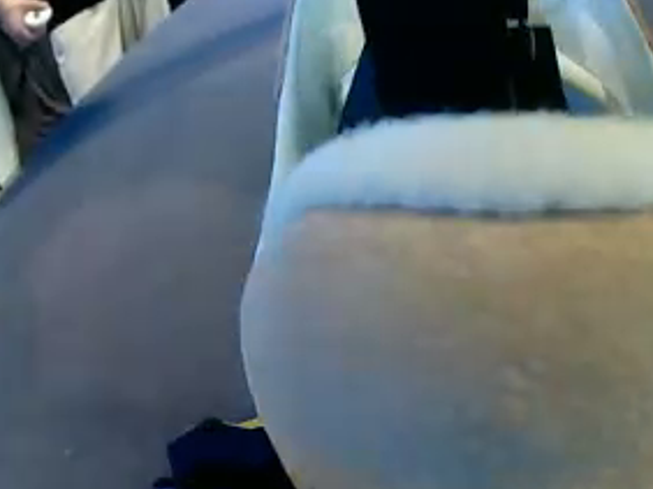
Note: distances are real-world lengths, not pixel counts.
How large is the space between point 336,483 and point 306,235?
0.03 metres

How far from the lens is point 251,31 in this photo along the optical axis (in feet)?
1.50

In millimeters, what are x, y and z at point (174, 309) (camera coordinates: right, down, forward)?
(-68, 27, 207)

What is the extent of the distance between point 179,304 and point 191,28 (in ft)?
1.47

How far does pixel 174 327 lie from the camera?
0.654 ft

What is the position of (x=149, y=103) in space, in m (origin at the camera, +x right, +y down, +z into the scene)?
(-0.163, -0.114, 0.397)

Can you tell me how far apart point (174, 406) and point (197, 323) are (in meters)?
0.04

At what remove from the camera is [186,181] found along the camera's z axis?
0.28m

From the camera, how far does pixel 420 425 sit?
0.05 m

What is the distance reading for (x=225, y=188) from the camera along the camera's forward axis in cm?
25.8

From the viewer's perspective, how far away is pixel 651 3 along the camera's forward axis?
307 millimetres

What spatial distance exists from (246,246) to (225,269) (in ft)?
0.05

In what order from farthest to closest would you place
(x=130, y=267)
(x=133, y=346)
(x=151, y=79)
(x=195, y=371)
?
(x=151, y=79), (x=130, y=267), (x=133, y=346), (x=195, y=371)

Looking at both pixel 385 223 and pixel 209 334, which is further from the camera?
pixel 209 334

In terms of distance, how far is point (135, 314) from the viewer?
0.21 metres

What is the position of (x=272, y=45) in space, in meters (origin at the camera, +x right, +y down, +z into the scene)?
(-0.058, -0.169, 0.406)

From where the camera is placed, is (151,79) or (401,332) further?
(151,79)

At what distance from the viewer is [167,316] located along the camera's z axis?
20.6 centimetres

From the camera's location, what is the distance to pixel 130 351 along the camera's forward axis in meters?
0.20

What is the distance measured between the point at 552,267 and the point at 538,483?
0.02m

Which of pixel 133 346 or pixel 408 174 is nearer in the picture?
pixel 408 174

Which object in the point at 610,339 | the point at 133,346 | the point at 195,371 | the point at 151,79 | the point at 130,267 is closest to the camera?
the point at 610,339
